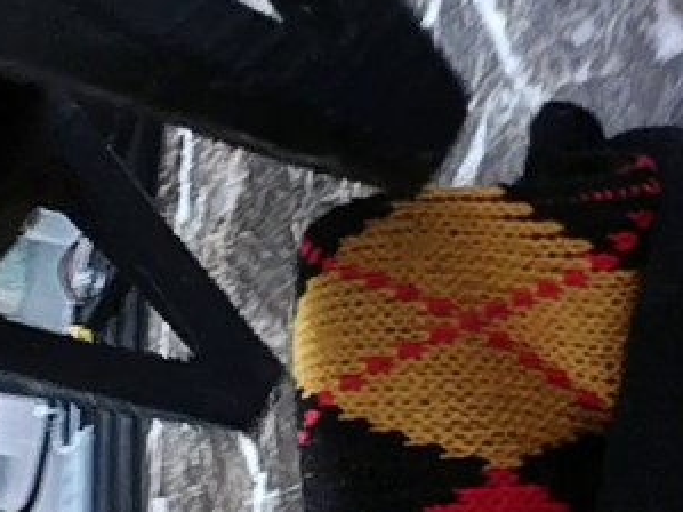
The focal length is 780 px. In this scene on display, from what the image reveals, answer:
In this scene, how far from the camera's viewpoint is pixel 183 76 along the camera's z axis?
0.064 meters

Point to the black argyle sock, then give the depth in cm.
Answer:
[478, 430], 7.9 cm

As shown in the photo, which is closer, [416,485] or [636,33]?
[416,485]

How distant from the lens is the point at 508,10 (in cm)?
14.3

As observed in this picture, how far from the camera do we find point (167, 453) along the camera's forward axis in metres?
0.244

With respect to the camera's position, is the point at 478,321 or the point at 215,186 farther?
the point at 215,186

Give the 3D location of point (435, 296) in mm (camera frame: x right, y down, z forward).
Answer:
(10, 4, 85)

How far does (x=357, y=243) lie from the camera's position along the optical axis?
9.0cm

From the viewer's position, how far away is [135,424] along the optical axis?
0.281 metres

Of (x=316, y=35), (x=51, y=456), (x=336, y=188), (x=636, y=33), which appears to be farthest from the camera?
(x=51, y=456)

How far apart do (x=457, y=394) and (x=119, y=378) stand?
0.064 meters

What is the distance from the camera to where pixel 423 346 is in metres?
0.083

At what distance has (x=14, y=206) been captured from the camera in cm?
13.6

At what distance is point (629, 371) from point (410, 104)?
3.6cm

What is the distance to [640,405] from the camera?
0.077 meters

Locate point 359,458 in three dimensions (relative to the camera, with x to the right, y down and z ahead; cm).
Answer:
(0.2, 2.1, 8.1)

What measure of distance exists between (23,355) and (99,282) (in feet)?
0.765
